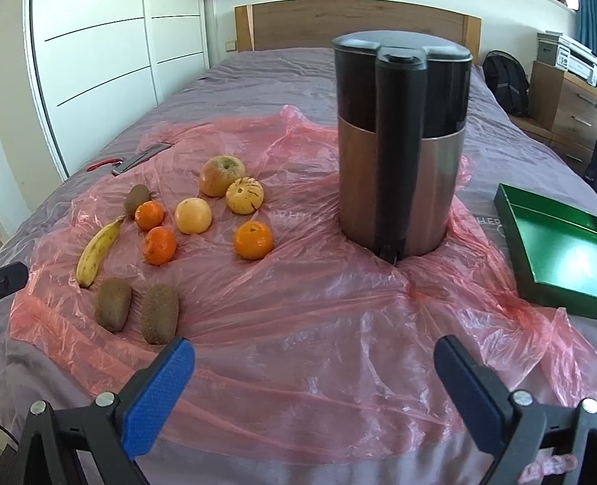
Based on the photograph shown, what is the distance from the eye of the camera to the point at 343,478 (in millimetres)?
142

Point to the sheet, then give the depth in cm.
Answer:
(323, 313), 24.3 cm

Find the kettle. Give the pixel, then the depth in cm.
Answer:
(399, 144), 16.2 cm

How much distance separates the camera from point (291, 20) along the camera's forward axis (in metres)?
1.36

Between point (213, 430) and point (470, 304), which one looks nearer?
point (213, 430)

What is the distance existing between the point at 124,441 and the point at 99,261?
0.37 meters

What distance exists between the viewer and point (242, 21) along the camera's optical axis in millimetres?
1403

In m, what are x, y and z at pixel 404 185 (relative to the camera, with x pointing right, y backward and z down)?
(0.072, -0.183, -0.040)

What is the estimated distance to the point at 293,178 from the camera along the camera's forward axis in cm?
41.8

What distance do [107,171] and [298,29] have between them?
58.40 inches

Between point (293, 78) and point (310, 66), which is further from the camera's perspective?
point (310, 66)

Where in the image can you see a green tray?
(576, 250)

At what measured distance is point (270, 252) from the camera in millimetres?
313

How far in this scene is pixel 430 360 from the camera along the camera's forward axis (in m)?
0.19

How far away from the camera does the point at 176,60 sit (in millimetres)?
1322

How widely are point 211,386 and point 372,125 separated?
252 mm

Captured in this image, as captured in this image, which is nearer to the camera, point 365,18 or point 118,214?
point 118,214

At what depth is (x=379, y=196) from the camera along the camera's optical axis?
0.20m

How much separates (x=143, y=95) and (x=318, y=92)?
948 mm

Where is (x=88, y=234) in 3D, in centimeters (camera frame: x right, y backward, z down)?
(-34.6, -37.0, -1.7)
